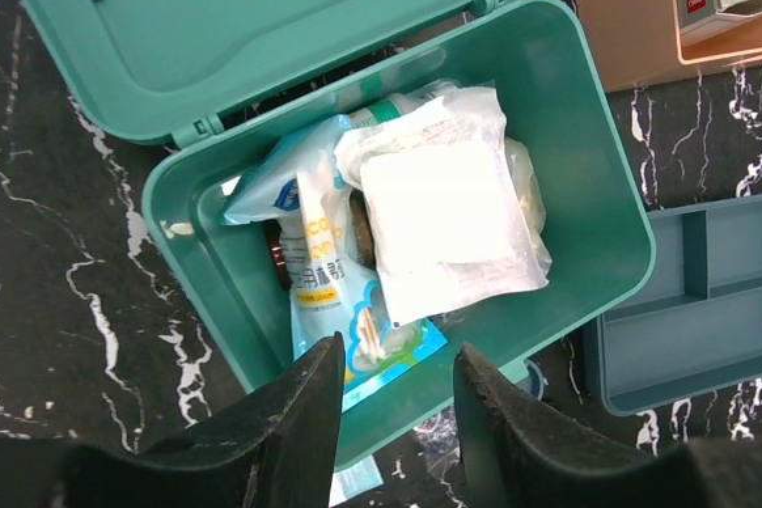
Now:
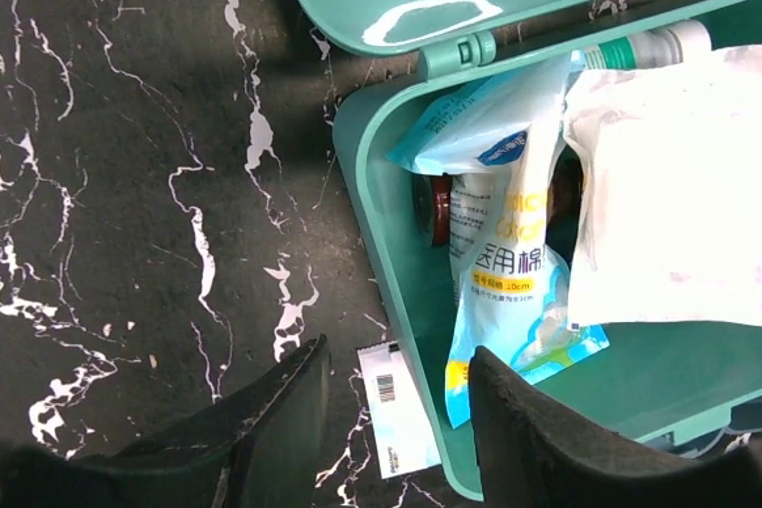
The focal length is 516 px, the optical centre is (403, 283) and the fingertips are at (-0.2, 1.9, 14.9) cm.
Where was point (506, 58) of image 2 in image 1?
[238, 126]
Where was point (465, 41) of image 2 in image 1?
[198, 120]
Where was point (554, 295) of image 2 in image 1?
[370, 302]
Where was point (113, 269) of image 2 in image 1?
[28, 357]
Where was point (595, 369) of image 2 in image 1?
[434, 362]
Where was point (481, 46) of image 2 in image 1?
[209, 121]
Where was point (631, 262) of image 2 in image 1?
[416, 261]
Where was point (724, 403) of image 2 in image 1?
[520, 355]
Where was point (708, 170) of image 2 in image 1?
[447, 181]
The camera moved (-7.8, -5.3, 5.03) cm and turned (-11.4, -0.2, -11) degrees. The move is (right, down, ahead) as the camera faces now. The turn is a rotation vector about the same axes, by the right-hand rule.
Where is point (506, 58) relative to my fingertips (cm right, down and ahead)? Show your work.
Match in image 1: (238, 126)
Lens distortion: small
Corrected for the turn = (238, 126) rotated by (11.4, 0.2, 11) degrees = (271, -27)
Shift in x = 271 - 506 = -235 px
Pixels from centre = 271 - 403 = -132 px
Depth = (focal length · move right - pixels from centre · move ahead) / shift = (516 · (-7.8) - (-132) · 5.03) / (-235) = (-4024.8 - (-663.96)) / (-235) = -3360.84 / (-235) = 14.3 cm
Right of the camera = (x - centre x) · depth / focal length = (506 - 403) · 14.3 / 516 = 2.9 cm
Down from the camera = (y - centre y) · depth / focal length = (58 - 283) · 14.3 / 516 = -6.2 cm
From the fingertips = (right, down, depth) - fingertips = (2.9, -6.2, 14.3) - (-0.2, 1.9, 14.9) = (3.1, -8.1, -0.6) cm
If I closed now, would that point be between the fingertips? no
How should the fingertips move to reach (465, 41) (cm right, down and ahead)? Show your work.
Match in image 1: (198, 120)
Lens distortion: small
Corrected for the turn = (198, 120) rotated by (11.4, 0.2, 11) degrees = (229, -43)
Shift in x = 229 - 465 = -236 px
Pixels from centre = 229 - 403 = -174 px
Depth = (focal length · move right - pixels from centre · move ahead) / shift = (516 · (-7.8) - (-174) · 5.03) / (-236) = (-4024.8 - (-875.22)) / (-236) = -3149.58 / (-236) = 13.3 cm
Right of the camera = (x - centre x) · depth / focal length = (465 - 403) · 13.3 / 516 = 1.6 cm
Down from the camera = (y - centre y) · depth / focal length = (41 - 283) · 13.3 / 516 = -6.2 cm
From the fingertips = (right, down, depth) - fingertips = (1.6, -6.2, 13.3) - (-0.2, 1.9, 14.9) = (1.8, -8.1, -1.6) cm
If I closed now, would that point be between the fingertips? no
